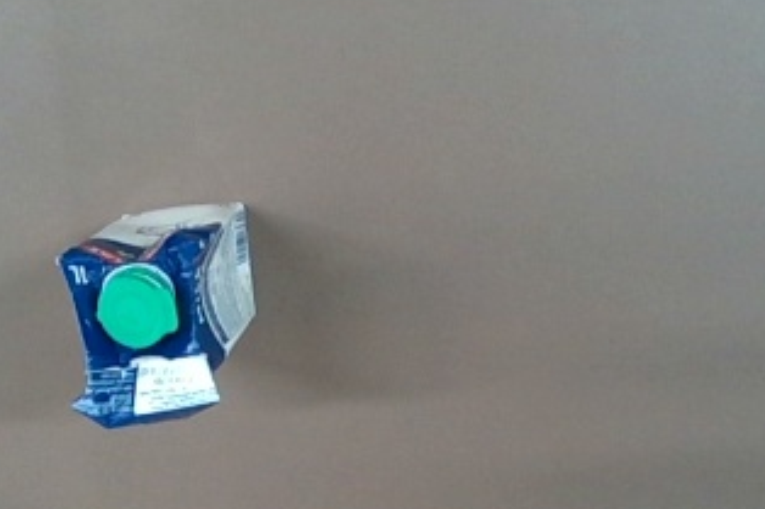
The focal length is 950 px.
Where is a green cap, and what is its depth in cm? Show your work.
Location: (137, 308)
Endpoints: (130, 267), (143, 348)
Apparent span = √((143 - 130)² + (348 - 267)²) = 82 px
True span ≈ 3.4 cm
Distance = focal length × true span / apparent span = 950 × 3.4 / 82 = 39.4 cm
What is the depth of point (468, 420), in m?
0.607
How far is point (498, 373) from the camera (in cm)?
59.9
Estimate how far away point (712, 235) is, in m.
0.579
